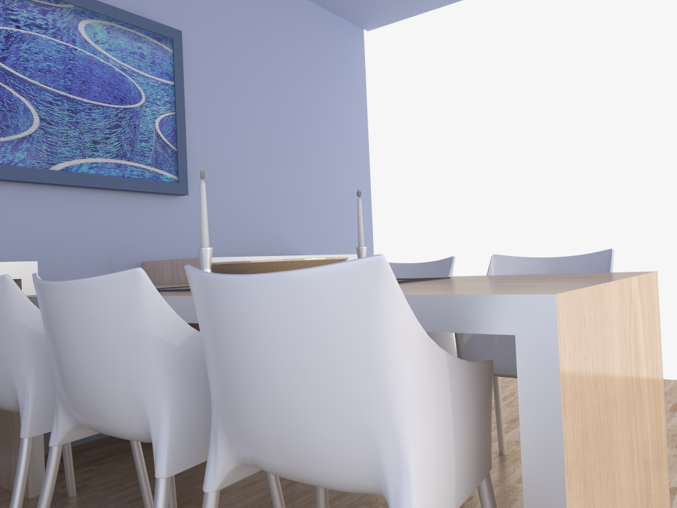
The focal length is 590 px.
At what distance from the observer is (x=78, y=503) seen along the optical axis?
201 centimetres

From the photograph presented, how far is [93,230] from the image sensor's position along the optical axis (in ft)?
9.24

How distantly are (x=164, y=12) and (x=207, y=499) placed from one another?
2.86m

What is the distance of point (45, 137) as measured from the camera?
8.46 feet

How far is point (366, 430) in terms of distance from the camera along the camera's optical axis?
2.87 ft

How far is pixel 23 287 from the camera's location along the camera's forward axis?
6.88 feet

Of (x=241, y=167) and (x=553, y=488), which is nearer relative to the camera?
(x=553, y=488)

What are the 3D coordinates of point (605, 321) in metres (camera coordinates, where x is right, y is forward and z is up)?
(0.54, 1.18, -0.14)

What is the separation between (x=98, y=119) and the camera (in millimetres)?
2791

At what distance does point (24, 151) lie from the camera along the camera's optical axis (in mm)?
2504

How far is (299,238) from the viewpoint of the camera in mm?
4037

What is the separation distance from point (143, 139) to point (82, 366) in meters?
1.97

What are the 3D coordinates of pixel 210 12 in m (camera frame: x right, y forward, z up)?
(-0.76, 3.48, 1.43)

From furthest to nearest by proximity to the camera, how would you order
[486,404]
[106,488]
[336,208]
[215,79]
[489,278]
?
[336,208]
[215,79]
[106,488]
[489,278]
[486,404]

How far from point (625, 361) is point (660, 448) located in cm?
50

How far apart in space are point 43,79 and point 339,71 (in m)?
2.41

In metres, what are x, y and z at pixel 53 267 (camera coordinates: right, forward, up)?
(-1.29, 2.65, -0.06)

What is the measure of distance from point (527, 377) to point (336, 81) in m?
3.85

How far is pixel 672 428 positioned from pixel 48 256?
2858 mm

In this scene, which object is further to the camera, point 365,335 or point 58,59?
point 58,59

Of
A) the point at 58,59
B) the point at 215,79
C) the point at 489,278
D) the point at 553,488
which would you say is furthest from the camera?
the point at 215,79

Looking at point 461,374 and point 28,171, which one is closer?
point 461,374

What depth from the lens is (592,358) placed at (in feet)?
3.55
